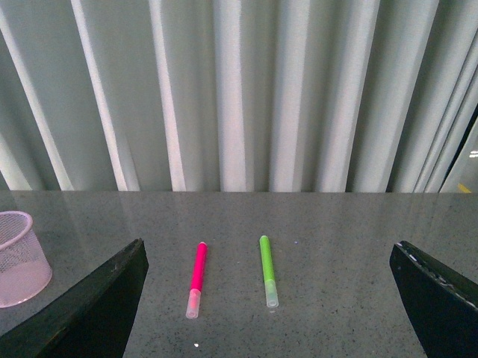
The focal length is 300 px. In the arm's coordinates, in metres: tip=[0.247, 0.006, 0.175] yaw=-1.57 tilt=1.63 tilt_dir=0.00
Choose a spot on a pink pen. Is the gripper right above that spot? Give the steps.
Pink pen: pixel (198, 272)
Spot straight below the gripper: below the picture
Gap right in the picture: about -0.076 m
Gap up in the picture: about 0.251 m
Picture right, in the arm's axes = (cos(yaw), sin(yaw)) = (cos(-1.57), sin(-1.57)) = (0.001, -1.000)
Picture up, in the arm's axes = (-sin(yaw), cos(yaw)) = (1.000, 0.001)
Move = gap right * picture right + gap up * picture up = -0.076 * (0.001, -1.000) + 0.251 * (1.000, 0.001) = (0.251, 0.076) m
Target = tip + move = (0.247, 0.006) + (0.251, 0.076) = (0.498, 0.082) m
Length of the move = sqrt(0.251^2 + 0.076^2) = 0.262 m
Lined up (within 0.02 m)? 0.262 >= 0.02, so no
